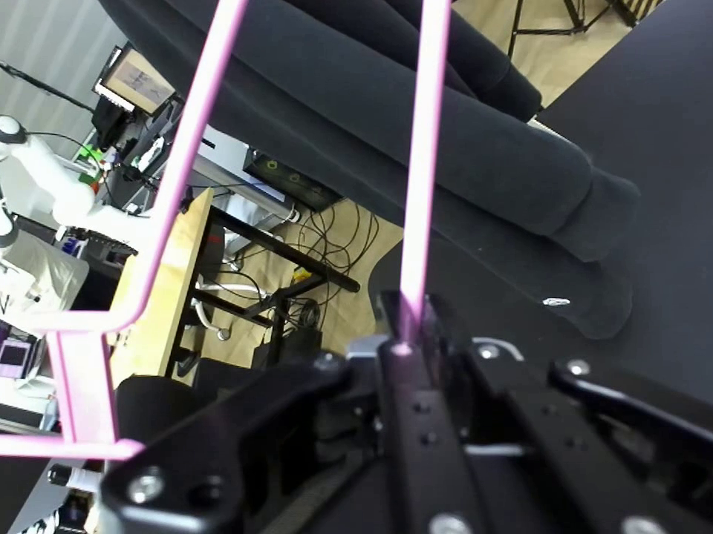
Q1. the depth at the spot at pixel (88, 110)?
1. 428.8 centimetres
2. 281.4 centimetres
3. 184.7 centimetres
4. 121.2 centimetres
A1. 1

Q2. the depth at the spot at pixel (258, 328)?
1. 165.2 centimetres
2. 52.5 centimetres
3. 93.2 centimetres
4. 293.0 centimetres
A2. 4

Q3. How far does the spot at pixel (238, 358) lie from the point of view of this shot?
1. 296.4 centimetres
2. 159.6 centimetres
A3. 1

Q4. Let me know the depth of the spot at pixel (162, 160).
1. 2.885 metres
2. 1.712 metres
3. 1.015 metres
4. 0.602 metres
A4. 1

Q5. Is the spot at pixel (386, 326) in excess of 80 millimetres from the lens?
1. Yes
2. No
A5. 1

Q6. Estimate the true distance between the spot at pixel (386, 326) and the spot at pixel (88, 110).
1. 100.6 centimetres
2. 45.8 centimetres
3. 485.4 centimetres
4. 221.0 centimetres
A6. 3

